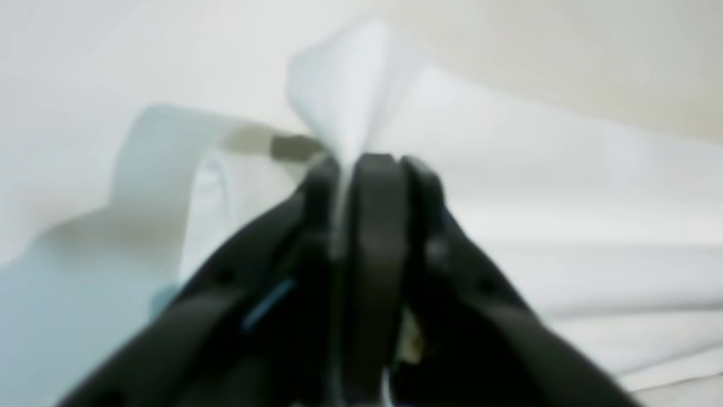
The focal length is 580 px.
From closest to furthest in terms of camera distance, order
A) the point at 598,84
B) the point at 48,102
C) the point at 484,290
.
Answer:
the point at 484,290
the point at 48,102
the point at 598,84

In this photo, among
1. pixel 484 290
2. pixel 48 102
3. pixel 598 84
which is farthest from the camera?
pixel 598 84

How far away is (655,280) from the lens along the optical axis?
0.680 ft

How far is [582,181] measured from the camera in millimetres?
202

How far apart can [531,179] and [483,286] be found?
0.379ft

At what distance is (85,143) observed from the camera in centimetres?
14.9

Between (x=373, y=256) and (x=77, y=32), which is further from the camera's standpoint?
(x=77, y=32)

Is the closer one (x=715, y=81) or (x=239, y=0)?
(x=239, y=0)

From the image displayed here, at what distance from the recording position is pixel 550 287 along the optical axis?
19.1 cm

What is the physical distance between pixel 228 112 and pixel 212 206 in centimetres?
2.7

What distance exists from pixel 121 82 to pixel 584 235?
0.153 metres

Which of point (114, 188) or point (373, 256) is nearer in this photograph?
point (373, 256)

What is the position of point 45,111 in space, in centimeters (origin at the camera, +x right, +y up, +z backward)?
(-7.8, 2.3, -14.5)

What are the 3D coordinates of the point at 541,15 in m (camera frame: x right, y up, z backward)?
(0.061, 0.064, -0.201)

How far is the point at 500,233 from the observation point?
7.42 inches

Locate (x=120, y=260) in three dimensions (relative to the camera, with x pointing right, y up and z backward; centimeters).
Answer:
(-6.5, -1.6, -15.5)

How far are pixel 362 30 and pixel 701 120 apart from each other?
15.4 cm

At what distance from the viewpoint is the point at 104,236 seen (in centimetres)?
15.3

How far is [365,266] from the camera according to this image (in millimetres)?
97

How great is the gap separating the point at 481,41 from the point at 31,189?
0.139m

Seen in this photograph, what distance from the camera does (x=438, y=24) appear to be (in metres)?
0.185

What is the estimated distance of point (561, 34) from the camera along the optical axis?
206 mm
